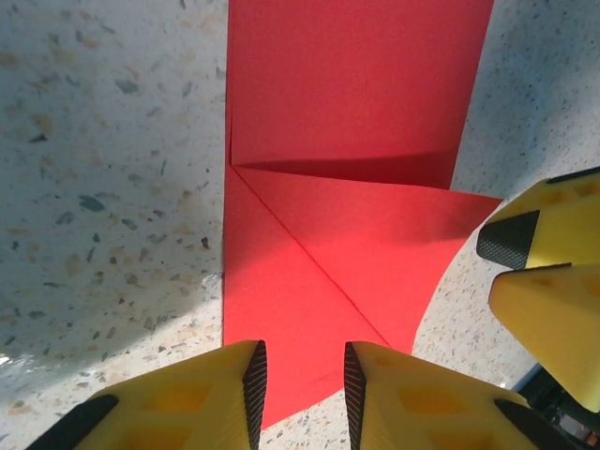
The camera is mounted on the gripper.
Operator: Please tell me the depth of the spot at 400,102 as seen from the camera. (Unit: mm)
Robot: 123 mm
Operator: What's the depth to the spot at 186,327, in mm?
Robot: 104 mm
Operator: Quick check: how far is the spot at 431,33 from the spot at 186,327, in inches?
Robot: 4.8 in
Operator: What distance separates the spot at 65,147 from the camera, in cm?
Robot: 7.4 cm
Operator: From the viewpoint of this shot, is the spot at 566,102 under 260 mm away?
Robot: yes
